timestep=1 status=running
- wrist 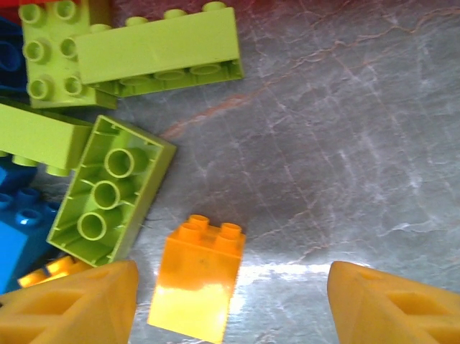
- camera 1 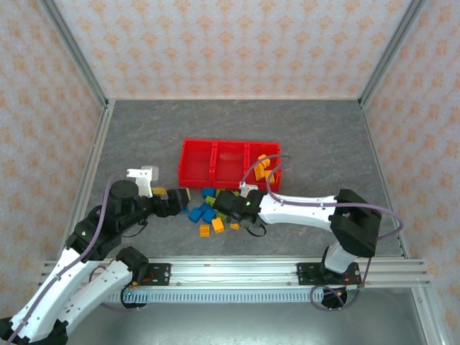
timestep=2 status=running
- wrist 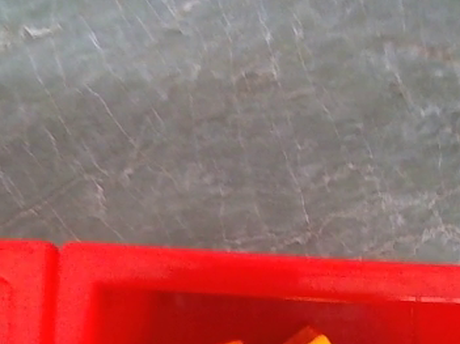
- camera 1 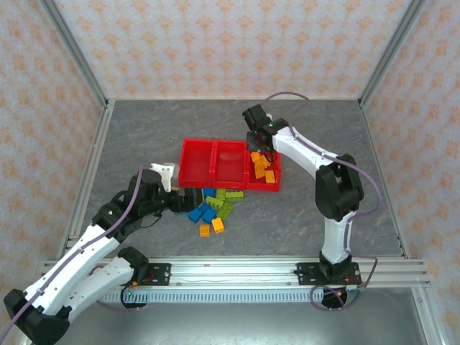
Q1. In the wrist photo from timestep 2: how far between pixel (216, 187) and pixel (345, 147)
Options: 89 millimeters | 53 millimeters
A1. 53 millimeters

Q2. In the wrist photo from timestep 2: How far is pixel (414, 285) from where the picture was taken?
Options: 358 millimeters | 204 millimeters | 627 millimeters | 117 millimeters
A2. 117 millimeters

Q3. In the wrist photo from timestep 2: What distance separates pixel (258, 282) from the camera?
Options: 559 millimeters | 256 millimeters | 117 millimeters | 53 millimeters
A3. 117 millimeters

